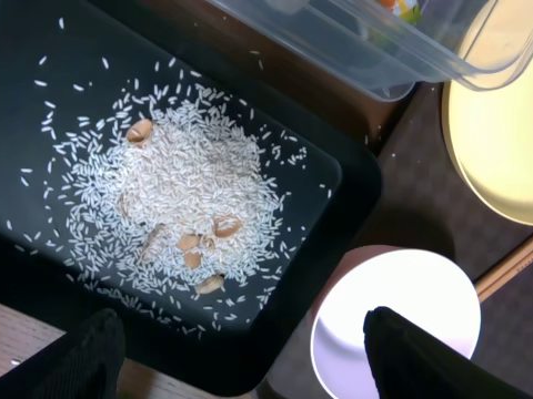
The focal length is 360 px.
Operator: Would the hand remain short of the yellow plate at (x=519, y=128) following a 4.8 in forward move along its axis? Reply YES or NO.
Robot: YES.
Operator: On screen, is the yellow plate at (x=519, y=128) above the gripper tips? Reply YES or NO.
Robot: YES.
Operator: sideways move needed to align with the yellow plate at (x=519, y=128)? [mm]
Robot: Right 210 mm.
